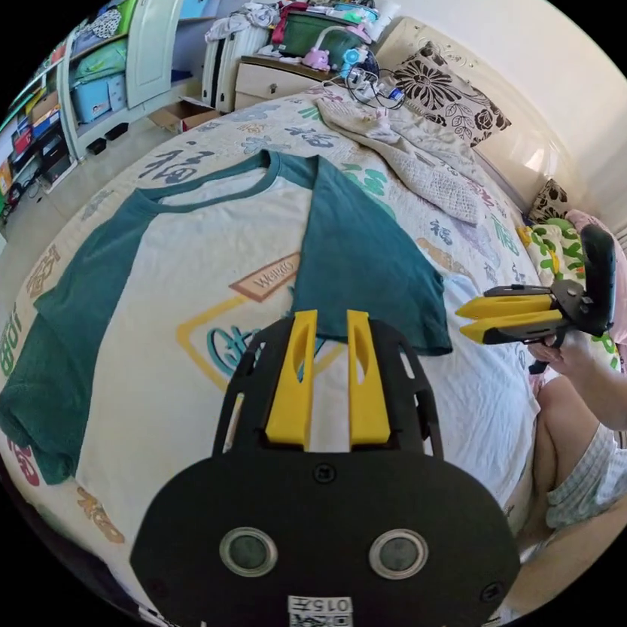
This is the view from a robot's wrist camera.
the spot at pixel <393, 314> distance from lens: 25 cm
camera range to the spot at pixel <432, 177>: 38 cm
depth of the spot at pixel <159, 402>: 15 cm
